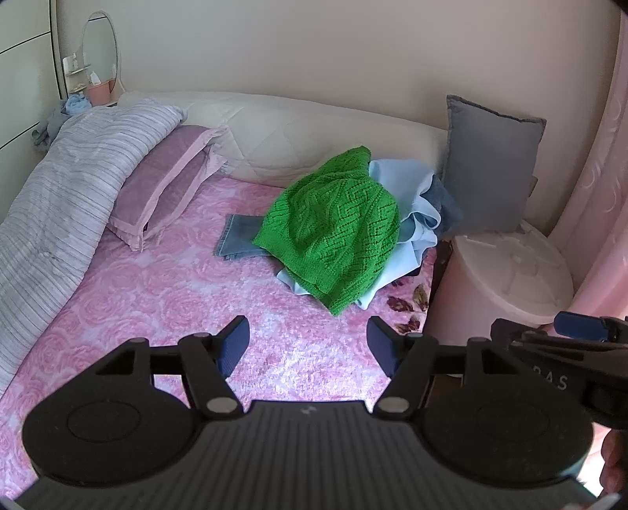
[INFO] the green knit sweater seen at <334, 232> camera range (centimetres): 60
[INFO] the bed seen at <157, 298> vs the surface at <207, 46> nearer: bed seen at <157, 298>
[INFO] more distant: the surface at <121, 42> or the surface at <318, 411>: surface at <121, 42>
